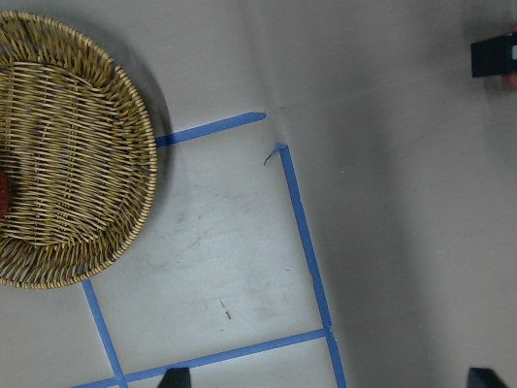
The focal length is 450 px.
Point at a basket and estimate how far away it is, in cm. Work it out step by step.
Location: (58, 115)
Edge pixels: (63, 24), (63, 285)
Size in the image = 285 − 24 = 261 px
Physical size ≈ 23.3 cm
Depth = focal length × physical size / size in the image = 450 × 23.3 / 261 = 40.2 cm
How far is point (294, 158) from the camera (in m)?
0.440
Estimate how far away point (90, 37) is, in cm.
41.3
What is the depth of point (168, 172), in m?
0.442
